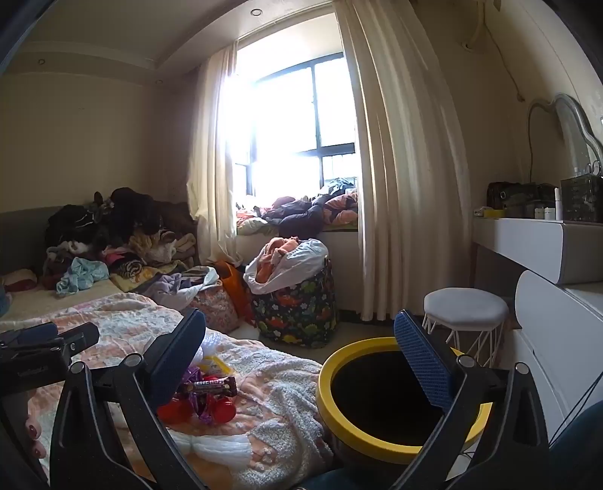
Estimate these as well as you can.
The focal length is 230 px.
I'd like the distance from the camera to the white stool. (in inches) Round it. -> 24 in
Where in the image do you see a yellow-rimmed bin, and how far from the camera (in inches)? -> (x=396, y=395), 14 in
